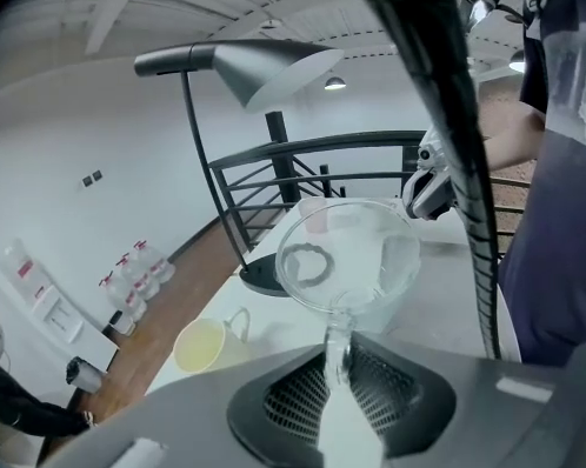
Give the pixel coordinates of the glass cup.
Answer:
(345, 261)

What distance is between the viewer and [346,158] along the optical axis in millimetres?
3401

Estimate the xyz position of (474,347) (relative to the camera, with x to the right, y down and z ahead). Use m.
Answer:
(0.248, 0.159, 0.137)

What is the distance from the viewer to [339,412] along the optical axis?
15.6cm

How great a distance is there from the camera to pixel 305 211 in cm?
46.5

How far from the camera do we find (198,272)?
6.159ft

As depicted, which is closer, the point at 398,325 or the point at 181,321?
the point at 398,325

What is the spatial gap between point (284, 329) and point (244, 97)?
0.349 metres

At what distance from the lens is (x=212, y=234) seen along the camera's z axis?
253.0cm

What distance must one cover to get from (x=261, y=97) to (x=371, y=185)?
12.056 ft

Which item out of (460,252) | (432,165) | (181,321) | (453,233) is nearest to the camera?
(432,165)

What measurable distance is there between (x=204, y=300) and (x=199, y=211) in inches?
55.51

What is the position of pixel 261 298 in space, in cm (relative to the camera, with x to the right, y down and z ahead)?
(-6.8, 13.2, 35.9)

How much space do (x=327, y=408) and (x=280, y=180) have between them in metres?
1.165

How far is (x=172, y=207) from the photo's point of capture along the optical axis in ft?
6.994

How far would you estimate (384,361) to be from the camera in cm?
6.2

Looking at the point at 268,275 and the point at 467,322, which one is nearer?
the point at 467,322

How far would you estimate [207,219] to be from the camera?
258.5cm
